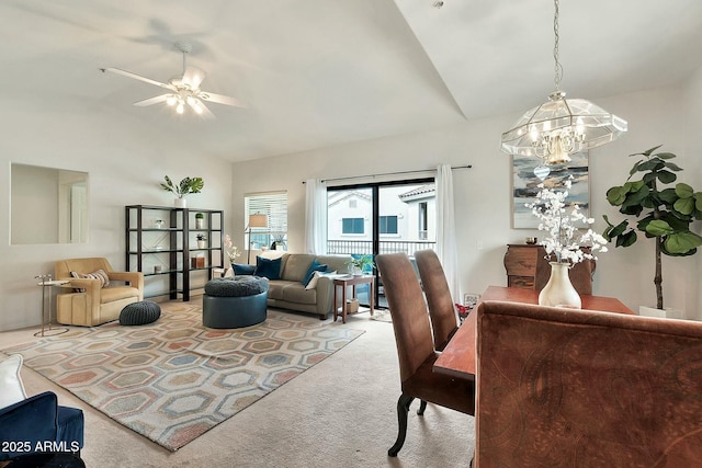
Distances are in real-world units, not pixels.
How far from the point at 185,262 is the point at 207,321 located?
1997 mm

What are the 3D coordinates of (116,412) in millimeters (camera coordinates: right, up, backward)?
(-1571, -1199, -2141)

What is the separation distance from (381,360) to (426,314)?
1.42 meters

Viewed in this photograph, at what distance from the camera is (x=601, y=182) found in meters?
3.65

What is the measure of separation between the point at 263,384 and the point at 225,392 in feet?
0.94

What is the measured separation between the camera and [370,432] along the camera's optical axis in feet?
6.45

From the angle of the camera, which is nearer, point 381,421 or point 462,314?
point 381,421

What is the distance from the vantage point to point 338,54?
337cm

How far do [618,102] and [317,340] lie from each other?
430 centimetres

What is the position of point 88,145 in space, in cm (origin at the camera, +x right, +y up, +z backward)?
(-387, 131, -470)

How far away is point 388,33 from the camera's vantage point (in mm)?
3012

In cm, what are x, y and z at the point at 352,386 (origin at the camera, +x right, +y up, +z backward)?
(1, -122, -255)

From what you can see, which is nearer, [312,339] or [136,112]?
[312,339]

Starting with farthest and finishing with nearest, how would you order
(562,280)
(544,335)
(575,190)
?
(575,190) > (562,280) > (544,335)

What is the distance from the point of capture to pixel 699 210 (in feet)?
8.92

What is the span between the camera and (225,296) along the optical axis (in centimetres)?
390

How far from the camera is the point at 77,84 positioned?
420 cm

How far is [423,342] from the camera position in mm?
1792

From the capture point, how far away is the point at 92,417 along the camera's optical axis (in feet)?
6.90

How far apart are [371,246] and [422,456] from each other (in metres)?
3.85

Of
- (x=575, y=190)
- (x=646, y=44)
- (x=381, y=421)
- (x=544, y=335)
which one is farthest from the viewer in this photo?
(x=575, y=190)

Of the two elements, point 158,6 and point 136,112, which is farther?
point 136,112

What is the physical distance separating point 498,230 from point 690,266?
1.80 m
